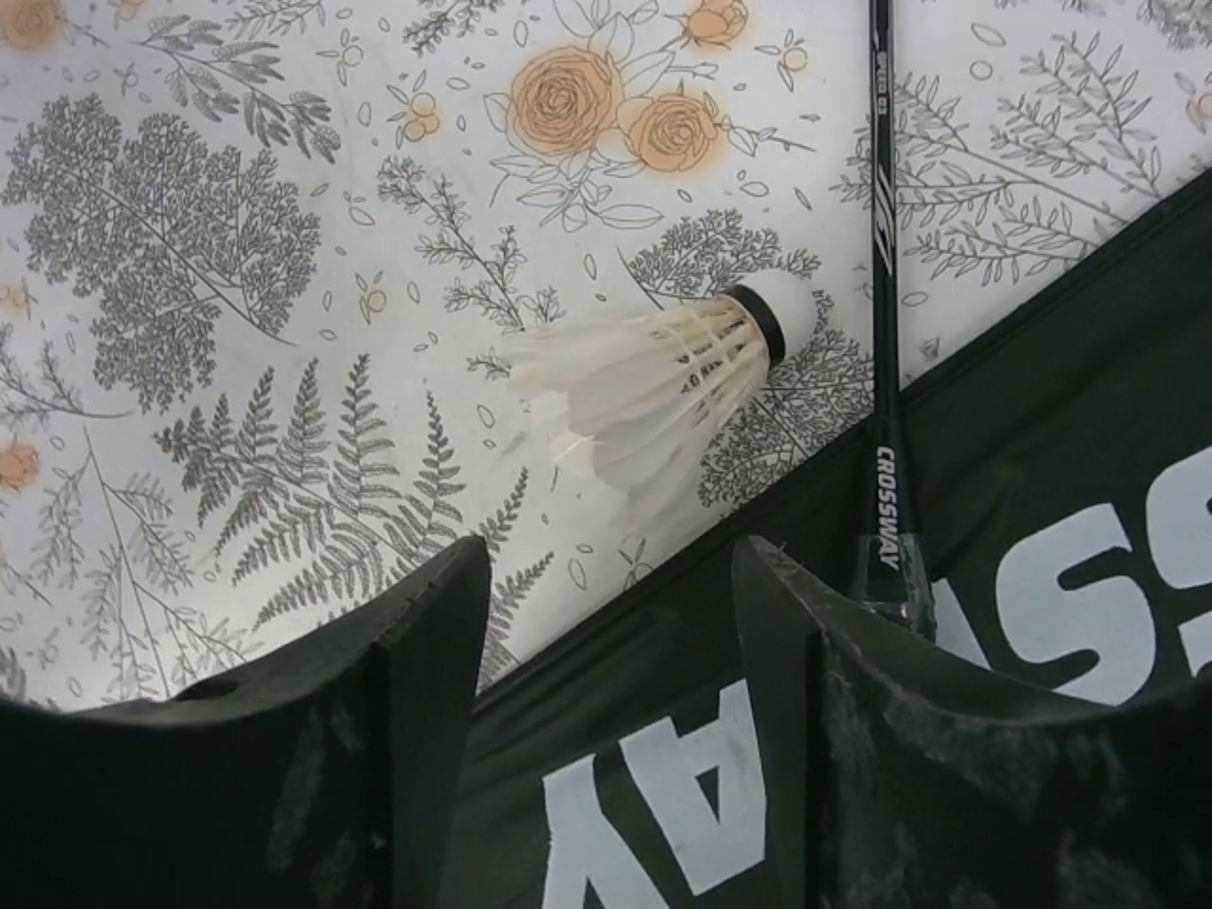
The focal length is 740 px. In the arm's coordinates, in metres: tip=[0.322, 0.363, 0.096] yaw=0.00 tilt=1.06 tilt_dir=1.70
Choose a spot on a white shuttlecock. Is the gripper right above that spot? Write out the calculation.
White shuttlecock: pixel (633, 396)
Spot straight below the gripper: (662, 570)
Gap right in the picture: about 0.001 m
Gap up in the picture: about 0.041 m
Picture right, in the arm's axes = (cos(yaw), sin(yaw)) = (cos(0.00), sin(0.00)) = (1.000, 0.000)
Picture up, in the arm's axes = (-sin(yaw), cos(yaw)) = (0.000, 1.000)
Move = gap right * picture right + gap up * picture up = 0.001 * (1.000, 0.000) + 0.041 * (0.000, 1.000) = (0.001, 0.041) m
New position = tip + move = (0.322, 0.363) + (0.001, 0.041) = (0.323, 0.404) m
Length of the move = sqrt(0.001^2 + 0.041^2) = 0.041 m
Lined up (within 0.02 m)? 0.041 >= 0.02, so no
